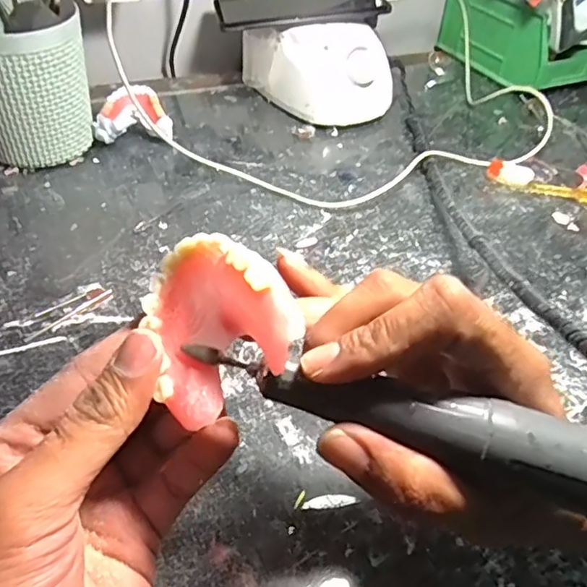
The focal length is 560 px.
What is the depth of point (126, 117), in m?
0.472
